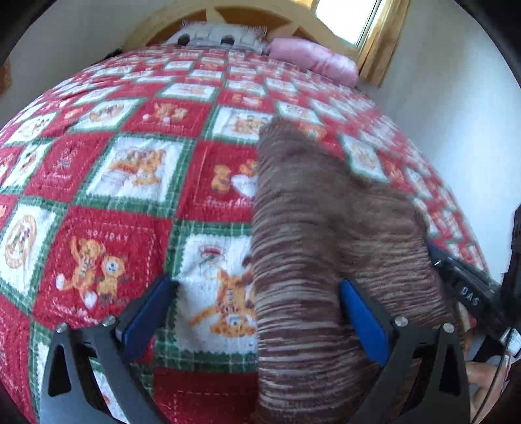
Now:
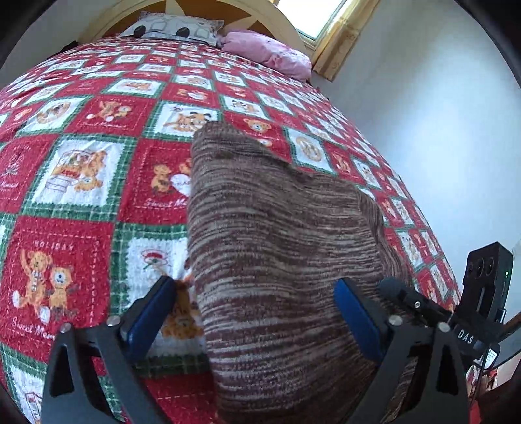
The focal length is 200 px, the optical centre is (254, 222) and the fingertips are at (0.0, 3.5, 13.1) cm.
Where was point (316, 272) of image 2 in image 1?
[366, 282]
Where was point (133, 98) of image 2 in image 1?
[188, 101]
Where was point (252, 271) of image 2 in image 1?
[318, 278]
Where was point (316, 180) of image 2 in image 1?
[374, 187]
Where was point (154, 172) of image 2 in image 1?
[214, 171]
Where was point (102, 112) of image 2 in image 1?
[158, 113]
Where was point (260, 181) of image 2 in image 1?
[326, 183]
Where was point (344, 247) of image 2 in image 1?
[399, 256]
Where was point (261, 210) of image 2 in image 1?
[326, 215]
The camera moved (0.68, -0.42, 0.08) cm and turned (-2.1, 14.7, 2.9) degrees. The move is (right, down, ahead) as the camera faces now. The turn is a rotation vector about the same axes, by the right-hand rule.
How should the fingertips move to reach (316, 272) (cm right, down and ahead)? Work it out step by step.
Match in image 1: (366, 282)
Lens distortion: too large to triangulate
Depth by eye ≈ 11.8 cm
Right of the camera ≈ 3.9 cm
Down from the camera ≈ 3.2 cm
From the fingertips = (right, down, depth) − fingertips = (3.9, 3.2, 11.8) − (0.0, 3.5, 13.1) = (3.9, -0.3, -1.3) cm
Between the fingers? maybe
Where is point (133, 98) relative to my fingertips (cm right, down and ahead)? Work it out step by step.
Match in image 1: (188, 101)
Lens distortion: too large to triangulate
Depth by eye ≈ 18.5 cm
Right of the camera ≈ -15.7 cm
Down from the camera ≈ -16.0 cm
From the fingertips = (right, down, depth) − fingertips = (-15.7, -16.0, 18.5) − (0.0, 3.5, 13.1) = (-15.7, -19.5, 5.4) cm
Between the fingers? no
